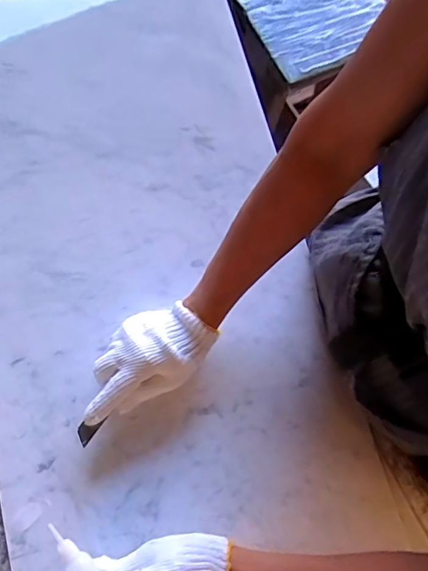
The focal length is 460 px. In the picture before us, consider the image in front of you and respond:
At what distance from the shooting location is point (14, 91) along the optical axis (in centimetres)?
59.5

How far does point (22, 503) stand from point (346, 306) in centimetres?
37.4

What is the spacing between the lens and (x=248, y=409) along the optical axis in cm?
50.4

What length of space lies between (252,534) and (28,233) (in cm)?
41.6

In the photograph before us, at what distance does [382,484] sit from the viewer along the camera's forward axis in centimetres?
49.3

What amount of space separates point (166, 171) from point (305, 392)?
0.311 m

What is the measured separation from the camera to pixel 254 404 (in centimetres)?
50.8

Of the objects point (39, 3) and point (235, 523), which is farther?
point (39, 3)

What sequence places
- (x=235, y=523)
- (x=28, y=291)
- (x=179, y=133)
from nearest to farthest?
1. (x=235, y=523)
2. (x=28, y=291)
3. (x=179, y=133)

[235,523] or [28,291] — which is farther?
[28,291]

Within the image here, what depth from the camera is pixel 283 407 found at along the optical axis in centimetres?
51.1

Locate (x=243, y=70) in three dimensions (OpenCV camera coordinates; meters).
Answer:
(0.032, -0.266, 0.642)

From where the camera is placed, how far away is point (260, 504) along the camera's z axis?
0.471 metres

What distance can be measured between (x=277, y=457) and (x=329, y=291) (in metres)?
0.182

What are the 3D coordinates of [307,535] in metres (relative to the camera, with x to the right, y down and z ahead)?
(0.095, 0.257, 0.462)

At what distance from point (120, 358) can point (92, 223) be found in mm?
188

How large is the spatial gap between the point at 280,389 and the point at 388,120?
280mm

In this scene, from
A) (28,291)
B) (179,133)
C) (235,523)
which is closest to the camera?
(235,523)

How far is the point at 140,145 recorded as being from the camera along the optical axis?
59.9 centimetres

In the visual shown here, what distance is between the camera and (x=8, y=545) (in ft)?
1.356

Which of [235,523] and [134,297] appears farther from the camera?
[134,297]

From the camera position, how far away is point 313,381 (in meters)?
0.525

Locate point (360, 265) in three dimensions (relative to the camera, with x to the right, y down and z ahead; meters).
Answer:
(0.129, -0.014, 0.449)
